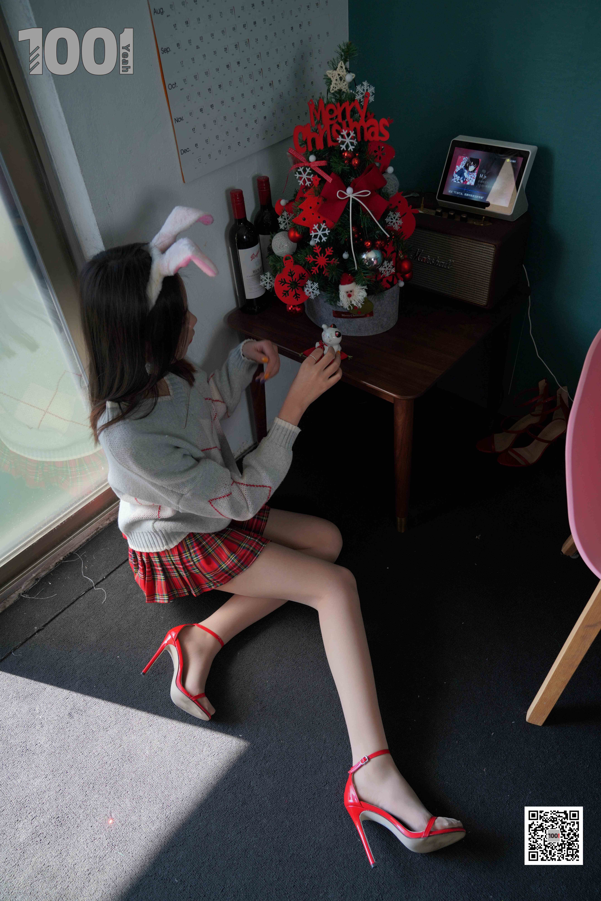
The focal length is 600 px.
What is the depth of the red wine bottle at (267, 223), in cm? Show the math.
Opposite edges: (266, 176), (266, 271)
Physical size ≈ 25.0 cm
Apparent size = 271 - 176 = 95 px
Depth = focal length · physical size / apparent size = 600 · 25.0 / 95 = 157.9 cm
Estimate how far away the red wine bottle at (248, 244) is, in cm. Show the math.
Opposite edges: (237, 189), (254, 313)
Physical size ≈ 31.6 cm
Apparent size = √((254 - 237)² + (313 - 189)²) = 125 px
Depth = focal length · physical size / apparent size = 600 · 31.6 / 125 = 151.7 cm
